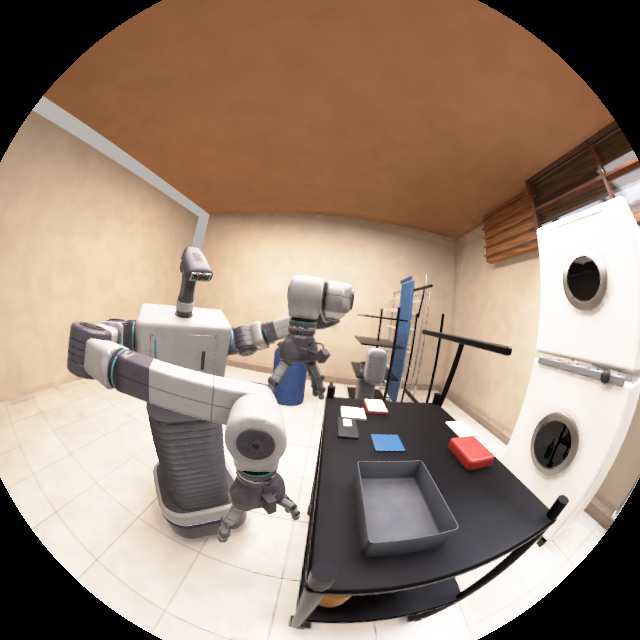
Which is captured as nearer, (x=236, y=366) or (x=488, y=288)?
(x=488, y=288)

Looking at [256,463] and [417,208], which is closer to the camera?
[256,463]

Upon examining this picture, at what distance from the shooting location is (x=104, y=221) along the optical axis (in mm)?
1619

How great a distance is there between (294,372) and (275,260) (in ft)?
6.902

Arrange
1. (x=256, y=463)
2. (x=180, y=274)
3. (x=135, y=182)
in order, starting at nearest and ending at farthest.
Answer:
(x=256, y=463), (x=135, y=182), (x=180, y=274)

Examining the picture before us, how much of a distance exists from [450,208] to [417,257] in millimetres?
1184

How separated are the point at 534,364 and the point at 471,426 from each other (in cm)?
162.5

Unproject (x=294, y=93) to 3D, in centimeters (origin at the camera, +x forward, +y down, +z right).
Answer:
(103.1, -183.1, -20.6)

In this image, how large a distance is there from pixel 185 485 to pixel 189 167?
3323mm

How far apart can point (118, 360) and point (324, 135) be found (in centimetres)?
234.7

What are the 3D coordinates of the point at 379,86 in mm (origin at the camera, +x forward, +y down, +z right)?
(869, -1745, 445)

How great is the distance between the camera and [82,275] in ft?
4.813

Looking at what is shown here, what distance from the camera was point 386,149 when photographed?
1646mm

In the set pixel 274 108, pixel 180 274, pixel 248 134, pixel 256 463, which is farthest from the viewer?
pixel 180 274

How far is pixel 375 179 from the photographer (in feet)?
7.390

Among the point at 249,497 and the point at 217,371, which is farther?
the point at 217,371

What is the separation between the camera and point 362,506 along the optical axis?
10.52 inches

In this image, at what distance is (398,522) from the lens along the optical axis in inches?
10.11

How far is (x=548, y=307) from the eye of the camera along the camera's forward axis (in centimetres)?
84.7

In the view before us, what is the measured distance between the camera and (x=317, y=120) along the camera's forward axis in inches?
53.72

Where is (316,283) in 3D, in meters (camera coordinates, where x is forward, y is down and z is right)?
(0.422, -0.072, -0.007)

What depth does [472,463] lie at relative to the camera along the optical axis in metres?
0.375

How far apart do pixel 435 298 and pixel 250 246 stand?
139.25 inches
